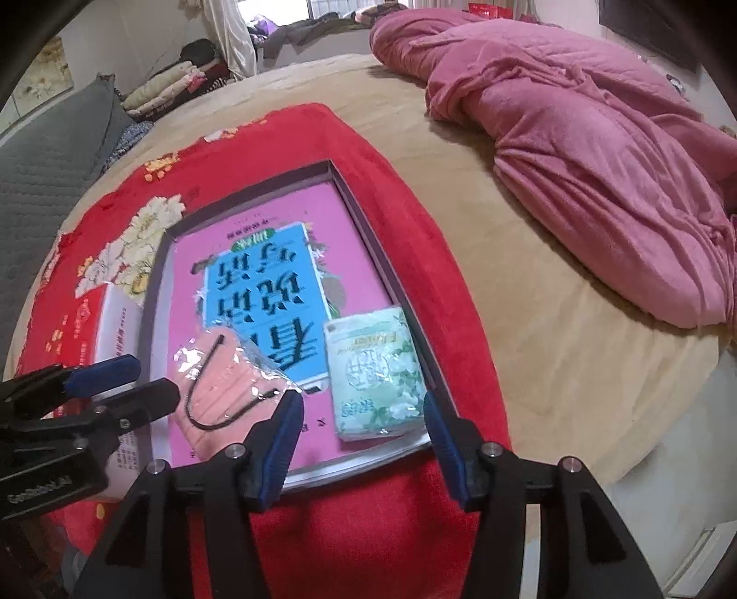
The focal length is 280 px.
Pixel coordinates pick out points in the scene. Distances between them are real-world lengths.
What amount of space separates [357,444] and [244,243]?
0.749 feet

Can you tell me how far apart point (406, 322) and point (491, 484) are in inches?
4.80

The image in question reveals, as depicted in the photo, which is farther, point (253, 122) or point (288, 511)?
point (253, 122)

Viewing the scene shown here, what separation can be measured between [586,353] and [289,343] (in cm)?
24.2

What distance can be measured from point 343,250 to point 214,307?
130 millimetres

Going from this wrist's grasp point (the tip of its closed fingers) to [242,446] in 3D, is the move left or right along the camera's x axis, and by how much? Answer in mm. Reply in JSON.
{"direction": "left", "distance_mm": 40}

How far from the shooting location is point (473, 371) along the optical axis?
177 mm

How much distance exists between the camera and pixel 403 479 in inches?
5.87

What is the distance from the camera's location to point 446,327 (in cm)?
19.2

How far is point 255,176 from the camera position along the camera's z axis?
350 mm

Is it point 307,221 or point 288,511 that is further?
point 307,221

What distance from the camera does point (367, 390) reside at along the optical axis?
15.3 centimetres

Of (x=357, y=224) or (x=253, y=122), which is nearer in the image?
(x=357, y=224)

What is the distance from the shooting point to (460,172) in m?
0.31

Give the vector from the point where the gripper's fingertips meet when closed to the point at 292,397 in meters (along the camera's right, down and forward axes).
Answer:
(-0.031, -0.005, -0.018)

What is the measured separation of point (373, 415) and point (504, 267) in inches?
6.91

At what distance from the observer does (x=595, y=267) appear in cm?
20.3

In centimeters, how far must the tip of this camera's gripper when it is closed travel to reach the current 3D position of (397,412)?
2.7

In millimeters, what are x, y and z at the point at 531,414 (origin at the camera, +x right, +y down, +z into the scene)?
(117, 66, 167)

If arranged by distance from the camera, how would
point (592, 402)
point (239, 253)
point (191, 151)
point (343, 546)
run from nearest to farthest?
1. point (343, 546)
2. point (592, 402)
3. point (239, 253)
4. point (191, 151)

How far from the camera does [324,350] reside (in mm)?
201

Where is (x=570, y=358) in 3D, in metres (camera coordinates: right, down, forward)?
(0.163, 0.029, 0.182)

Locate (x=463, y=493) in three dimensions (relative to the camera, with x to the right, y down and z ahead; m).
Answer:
(0.027, 0.048, 0.065)

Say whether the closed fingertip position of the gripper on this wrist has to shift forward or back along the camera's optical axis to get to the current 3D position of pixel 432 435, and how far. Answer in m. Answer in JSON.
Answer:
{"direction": "back", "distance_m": 0.027}

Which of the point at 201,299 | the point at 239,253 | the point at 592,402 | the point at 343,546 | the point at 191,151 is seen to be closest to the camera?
the point at 343,546

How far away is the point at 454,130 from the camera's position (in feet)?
1.26

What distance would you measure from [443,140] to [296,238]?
297mm
